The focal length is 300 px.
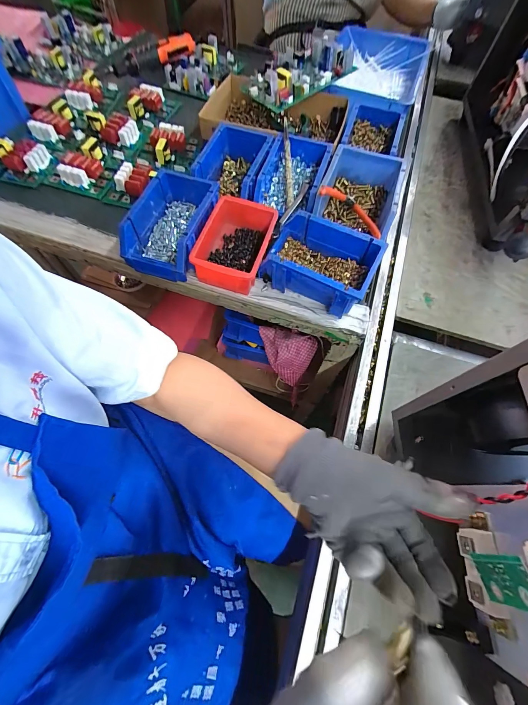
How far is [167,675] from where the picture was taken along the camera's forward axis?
14.61 inches

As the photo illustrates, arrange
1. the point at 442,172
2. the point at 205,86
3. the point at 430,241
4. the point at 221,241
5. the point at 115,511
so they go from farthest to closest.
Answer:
the point at 205,86, the point at 442,172, the point at 430,241, the point at 221,241, the point at 115,511

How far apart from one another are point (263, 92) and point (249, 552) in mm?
823

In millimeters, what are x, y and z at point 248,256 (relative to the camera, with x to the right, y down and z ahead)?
(-25, -155, 482)

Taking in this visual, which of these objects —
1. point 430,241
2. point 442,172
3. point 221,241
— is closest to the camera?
point 221,241

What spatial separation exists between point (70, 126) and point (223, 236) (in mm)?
431

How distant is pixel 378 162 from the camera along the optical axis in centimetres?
50.9

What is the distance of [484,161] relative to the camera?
2.089 ft

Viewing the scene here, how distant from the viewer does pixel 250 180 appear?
0.479 meters

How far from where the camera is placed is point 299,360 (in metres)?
0.640

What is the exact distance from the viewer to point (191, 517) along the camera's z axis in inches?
16.74

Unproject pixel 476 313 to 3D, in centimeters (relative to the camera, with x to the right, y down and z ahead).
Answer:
(35.1, -6.4, 49.2)

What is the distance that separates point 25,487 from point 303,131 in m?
0.716

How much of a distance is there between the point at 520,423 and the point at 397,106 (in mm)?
631

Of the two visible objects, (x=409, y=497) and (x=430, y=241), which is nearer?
(x=409, y=497)

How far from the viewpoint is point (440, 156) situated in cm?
66.2

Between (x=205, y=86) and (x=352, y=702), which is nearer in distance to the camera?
(x=352, y=702)

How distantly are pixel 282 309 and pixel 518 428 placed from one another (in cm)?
30.5

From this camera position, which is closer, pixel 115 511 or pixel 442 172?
pixel 115 511

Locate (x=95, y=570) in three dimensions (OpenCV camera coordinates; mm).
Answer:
(-192, 247, 338)

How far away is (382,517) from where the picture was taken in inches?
9.90

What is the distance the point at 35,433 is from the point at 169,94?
84.6 centimetres

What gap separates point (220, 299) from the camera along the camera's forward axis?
479mm
